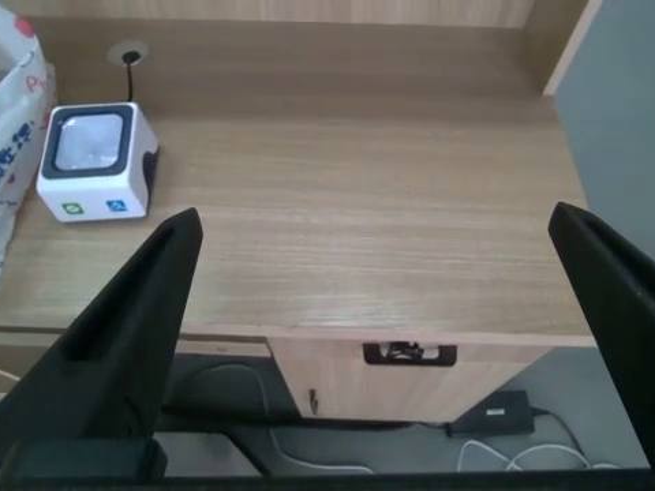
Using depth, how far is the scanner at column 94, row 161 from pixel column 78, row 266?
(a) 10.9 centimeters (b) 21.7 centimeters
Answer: a
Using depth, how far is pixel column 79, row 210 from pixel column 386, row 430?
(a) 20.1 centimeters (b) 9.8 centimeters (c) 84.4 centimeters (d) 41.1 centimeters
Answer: c
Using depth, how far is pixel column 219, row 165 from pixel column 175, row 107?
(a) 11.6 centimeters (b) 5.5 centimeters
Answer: a
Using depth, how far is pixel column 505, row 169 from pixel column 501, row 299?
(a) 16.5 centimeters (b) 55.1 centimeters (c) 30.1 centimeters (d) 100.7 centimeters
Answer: a
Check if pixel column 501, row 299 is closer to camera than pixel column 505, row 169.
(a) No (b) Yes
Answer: b
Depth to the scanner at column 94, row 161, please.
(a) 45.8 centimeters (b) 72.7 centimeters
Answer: a
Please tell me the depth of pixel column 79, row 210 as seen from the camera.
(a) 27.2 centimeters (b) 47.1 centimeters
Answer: b
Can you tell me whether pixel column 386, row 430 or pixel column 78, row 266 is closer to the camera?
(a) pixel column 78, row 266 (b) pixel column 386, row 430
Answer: a
